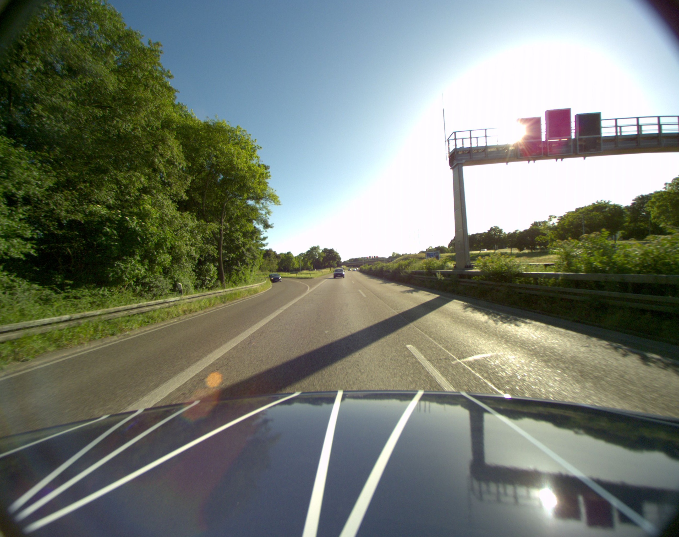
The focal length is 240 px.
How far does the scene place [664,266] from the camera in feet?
17.3

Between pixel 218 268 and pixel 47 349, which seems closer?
pixel 47 349

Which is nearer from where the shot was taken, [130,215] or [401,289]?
[130,215]

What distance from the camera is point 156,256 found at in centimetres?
1089

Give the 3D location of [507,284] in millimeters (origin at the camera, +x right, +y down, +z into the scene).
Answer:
(6591, 520, 9408)

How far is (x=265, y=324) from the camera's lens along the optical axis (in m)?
7.58

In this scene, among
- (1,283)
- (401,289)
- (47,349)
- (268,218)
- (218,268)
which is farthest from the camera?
(268,218)

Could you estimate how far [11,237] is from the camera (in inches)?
260

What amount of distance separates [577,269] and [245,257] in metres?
21.8

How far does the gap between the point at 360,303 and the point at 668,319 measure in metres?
8.41

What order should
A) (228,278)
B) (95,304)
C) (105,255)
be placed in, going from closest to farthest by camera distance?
(95,304), (105,255), (228,278)

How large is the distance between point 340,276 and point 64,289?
31144 mm

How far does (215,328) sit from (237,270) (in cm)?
1862

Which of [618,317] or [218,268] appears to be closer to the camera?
[618,317]

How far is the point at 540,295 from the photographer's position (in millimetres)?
7605

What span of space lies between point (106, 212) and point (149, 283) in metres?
3.61

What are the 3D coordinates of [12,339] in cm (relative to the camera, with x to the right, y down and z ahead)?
(-635, 131, 461)

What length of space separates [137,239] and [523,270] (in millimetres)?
14940

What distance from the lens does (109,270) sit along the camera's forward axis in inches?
364

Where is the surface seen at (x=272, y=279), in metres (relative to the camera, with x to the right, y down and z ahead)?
(-11.33, 1.42, 39.60)

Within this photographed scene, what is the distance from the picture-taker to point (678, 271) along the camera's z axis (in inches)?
195

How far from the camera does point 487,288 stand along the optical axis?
1030 cm

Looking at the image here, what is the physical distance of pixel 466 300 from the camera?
1083 centimetres
